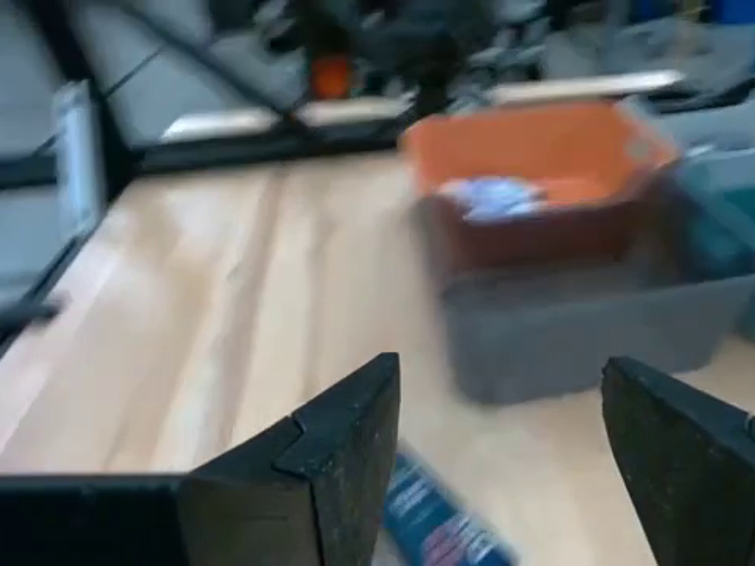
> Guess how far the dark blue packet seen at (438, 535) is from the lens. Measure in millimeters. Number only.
243
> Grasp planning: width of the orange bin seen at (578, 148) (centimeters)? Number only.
17.3
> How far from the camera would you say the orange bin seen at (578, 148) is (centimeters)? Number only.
50.0
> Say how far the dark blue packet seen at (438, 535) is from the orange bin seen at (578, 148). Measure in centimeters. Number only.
38.5
